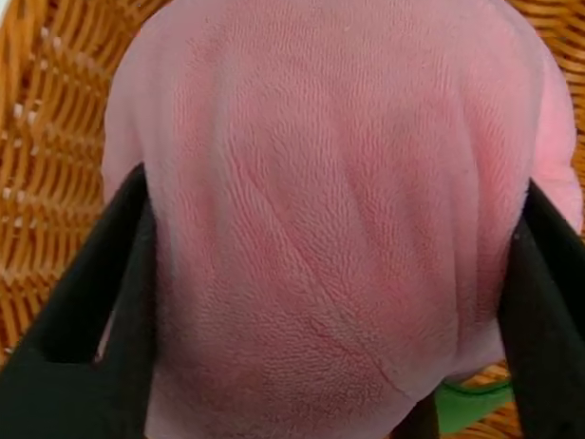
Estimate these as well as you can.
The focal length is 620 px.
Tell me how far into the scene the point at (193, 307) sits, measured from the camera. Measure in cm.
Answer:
10.3cm
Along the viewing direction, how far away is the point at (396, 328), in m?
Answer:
0.102m
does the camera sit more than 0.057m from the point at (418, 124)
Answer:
Yep
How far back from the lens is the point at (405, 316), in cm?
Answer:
10.3cm
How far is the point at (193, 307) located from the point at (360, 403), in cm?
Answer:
3.3cm
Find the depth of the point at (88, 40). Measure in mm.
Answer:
208mm
